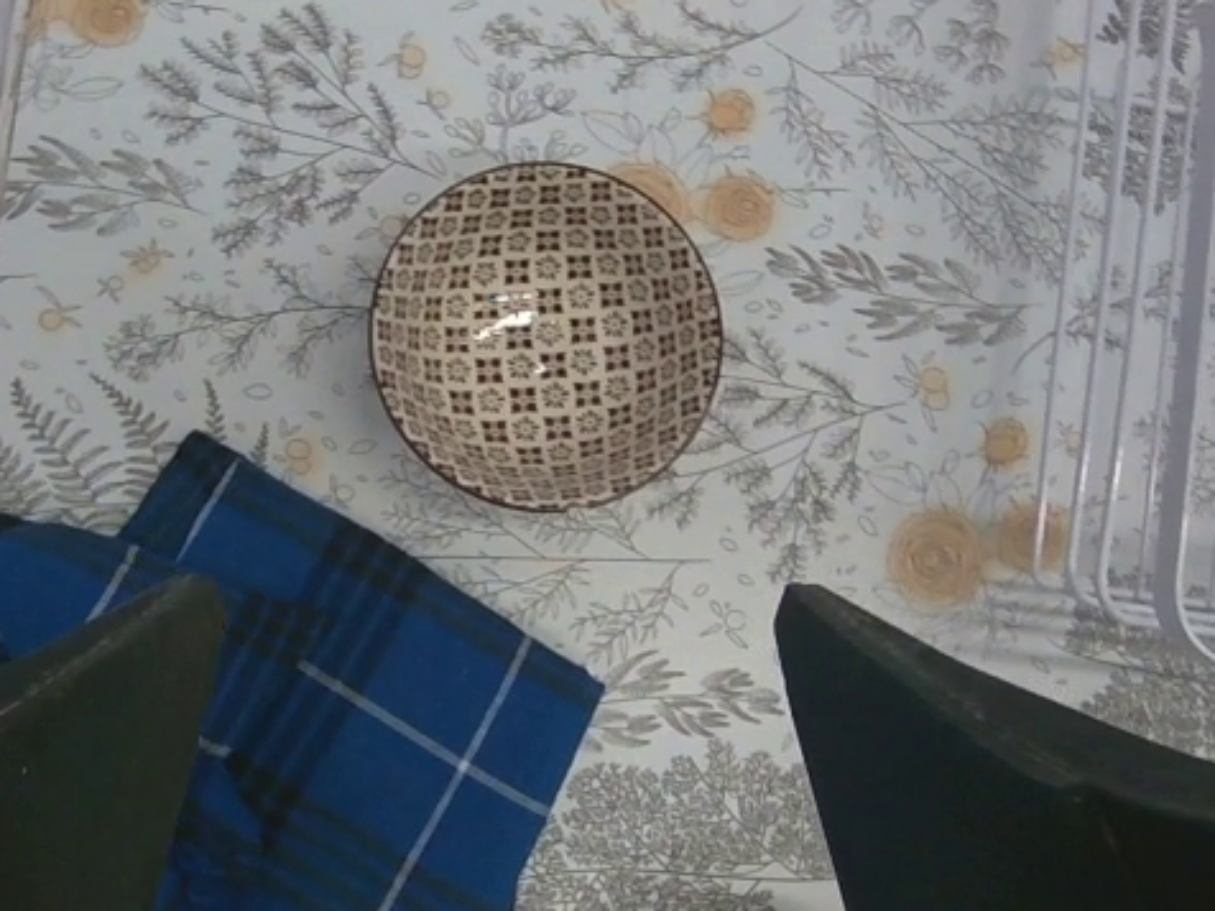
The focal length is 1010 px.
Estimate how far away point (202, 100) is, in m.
0.389
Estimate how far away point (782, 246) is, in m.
0.400
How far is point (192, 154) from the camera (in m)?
0.387
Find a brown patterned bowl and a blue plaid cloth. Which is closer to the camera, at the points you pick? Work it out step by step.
Brown patterned bowl: pixel (547, 335), depth ≈ 38.1 cm
Blue plaid cloth: pixel (297, 782), depth ≈ 34.5 cm
Comparison: 34.5 < 38.1
Closer: blue plaid cloth
